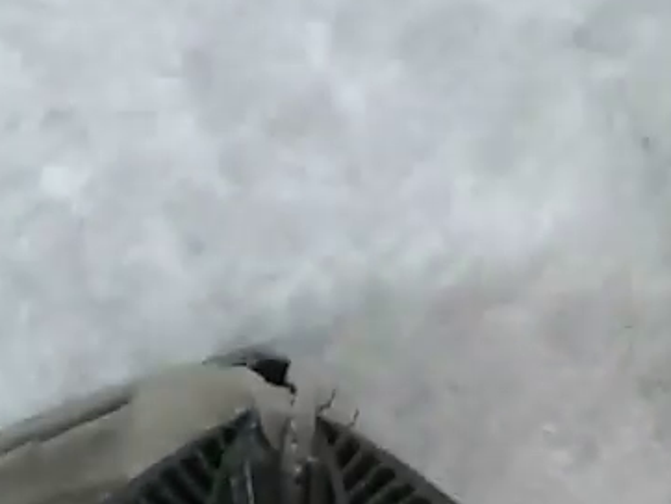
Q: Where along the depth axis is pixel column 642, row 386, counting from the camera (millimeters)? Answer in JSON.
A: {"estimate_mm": 196}
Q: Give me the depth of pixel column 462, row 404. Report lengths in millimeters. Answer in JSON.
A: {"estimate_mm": 199}
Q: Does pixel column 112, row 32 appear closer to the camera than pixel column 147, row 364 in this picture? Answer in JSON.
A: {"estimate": true}
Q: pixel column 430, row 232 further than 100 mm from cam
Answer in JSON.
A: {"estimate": true}
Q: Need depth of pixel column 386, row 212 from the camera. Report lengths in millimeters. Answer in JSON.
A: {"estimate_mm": 177}
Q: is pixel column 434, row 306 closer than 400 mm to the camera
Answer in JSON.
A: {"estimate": true}
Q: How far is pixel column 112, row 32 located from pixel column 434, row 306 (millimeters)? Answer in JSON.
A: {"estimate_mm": 88}
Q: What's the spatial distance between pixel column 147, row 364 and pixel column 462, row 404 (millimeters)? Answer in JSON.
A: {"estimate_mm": 75}
